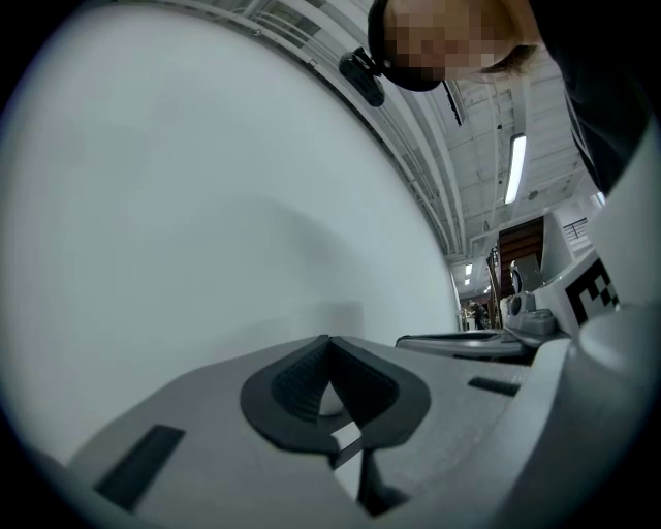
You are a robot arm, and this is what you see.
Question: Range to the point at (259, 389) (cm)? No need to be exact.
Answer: 5

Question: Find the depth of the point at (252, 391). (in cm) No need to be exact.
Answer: 5

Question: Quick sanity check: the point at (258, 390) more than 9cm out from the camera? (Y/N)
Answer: N.

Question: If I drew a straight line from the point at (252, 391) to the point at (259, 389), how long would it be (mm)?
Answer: 3

